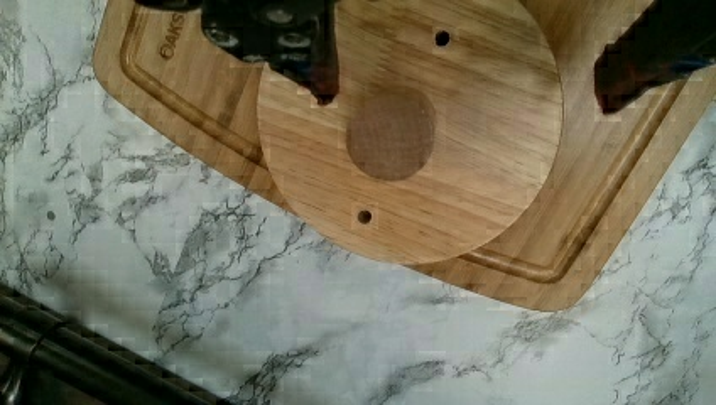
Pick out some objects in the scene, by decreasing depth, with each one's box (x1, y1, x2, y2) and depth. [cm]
wooden cutting board: [95, 0, 716, 310]; 28.0 cm
round wooden board: [258, 0, 562, 263]; 21.7 cm

